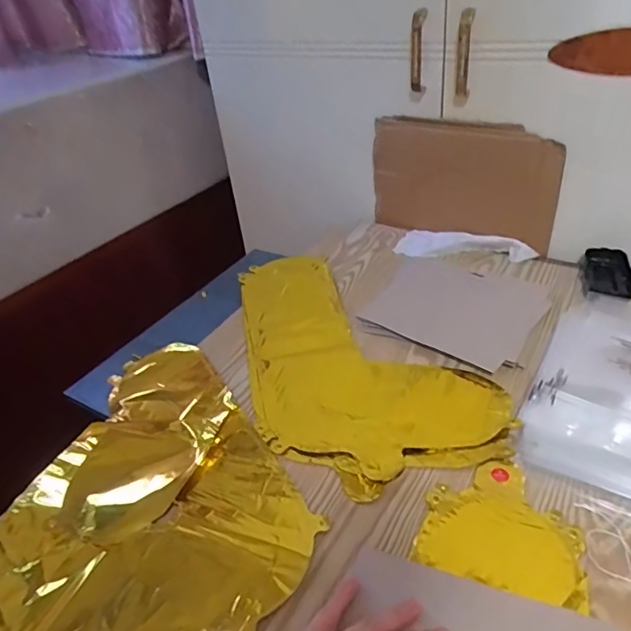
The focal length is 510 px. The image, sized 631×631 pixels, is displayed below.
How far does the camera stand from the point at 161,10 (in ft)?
3.954

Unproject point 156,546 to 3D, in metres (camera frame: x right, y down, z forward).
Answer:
(-0.135, 0.197, 0.434)

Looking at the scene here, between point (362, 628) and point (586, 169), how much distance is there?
0.612m

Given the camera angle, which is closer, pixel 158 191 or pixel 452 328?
pixel 452 328

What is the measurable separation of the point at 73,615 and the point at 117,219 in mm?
860

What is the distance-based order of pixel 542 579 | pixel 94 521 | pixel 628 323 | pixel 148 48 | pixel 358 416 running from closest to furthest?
pixel 542 579 < pixel 94 521 < pixel 358 416 < pixel 628 323 < pixel 148 48

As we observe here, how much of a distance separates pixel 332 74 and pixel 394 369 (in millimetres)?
976

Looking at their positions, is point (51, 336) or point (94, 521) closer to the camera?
point (94, 521)

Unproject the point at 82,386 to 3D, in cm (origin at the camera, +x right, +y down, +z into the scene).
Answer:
(-30.1, 9.2, 65.8)

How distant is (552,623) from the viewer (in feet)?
1.192

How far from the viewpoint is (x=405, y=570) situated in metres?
0.402

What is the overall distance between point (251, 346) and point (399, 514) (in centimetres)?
29.2

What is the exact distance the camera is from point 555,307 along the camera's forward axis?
0.652m

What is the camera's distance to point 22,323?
88.3cm

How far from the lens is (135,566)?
423 millimetres

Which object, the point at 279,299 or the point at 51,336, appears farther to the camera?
the point at 51,336

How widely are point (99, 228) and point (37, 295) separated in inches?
8.85

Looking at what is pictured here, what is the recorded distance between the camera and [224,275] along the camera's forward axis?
837 mm

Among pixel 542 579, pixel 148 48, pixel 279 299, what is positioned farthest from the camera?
pixel 148 48

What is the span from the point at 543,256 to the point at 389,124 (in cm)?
30.8

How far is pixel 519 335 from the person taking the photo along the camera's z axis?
0.617 metres

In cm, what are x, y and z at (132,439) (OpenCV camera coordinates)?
(-18.9, 12.8, 52.7)

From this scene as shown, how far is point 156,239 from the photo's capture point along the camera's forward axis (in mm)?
1064
